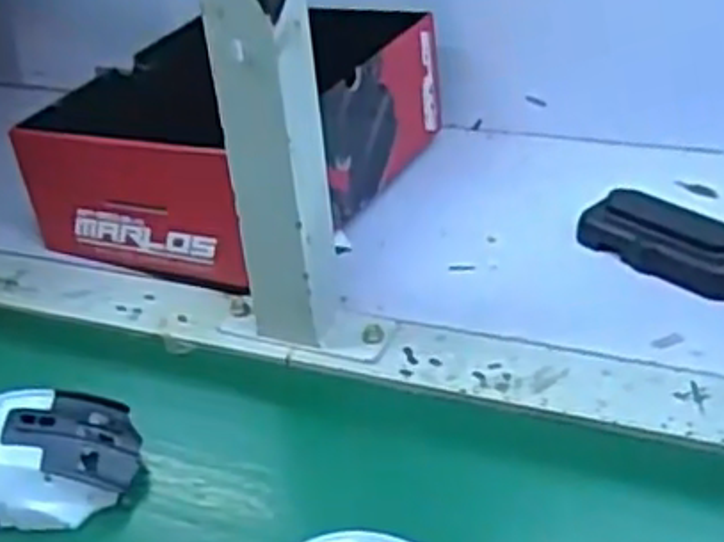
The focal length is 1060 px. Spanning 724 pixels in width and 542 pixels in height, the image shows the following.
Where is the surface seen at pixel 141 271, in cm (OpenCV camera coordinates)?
(-13.8, 0.0, 65.8)

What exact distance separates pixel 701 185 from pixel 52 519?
46.5 cm

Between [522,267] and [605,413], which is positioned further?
[522,267]

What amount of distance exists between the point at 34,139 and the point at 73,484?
0.25 meters

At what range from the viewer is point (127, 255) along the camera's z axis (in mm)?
659

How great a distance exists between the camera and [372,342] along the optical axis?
0.59 m

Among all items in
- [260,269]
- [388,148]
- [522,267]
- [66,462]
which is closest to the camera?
[66,462]

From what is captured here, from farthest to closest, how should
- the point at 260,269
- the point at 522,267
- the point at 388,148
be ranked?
the point at 388,148 > the point at 522,267 > the point at 260,269

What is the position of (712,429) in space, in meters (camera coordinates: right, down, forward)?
(0.167, 0.075, 0.518)

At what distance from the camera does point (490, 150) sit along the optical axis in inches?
30.32

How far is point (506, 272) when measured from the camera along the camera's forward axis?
2.109 ft

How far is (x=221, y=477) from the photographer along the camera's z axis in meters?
0.52

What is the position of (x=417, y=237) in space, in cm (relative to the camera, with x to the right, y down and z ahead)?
(3.5, -2.2, 68.3)

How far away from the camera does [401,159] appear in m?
0.74

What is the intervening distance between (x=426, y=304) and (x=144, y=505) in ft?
0.67

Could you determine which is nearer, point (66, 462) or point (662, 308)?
point (66, 462)

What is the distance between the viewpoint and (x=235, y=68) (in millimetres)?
500

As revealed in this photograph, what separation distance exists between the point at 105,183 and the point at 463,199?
9.30 inches

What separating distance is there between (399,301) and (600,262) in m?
0.12

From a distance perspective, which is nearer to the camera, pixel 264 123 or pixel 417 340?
pixel 264 123

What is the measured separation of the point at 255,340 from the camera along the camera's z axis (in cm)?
59.4

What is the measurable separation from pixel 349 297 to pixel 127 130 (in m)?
0.18

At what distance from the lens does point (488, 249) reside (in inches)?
26.27
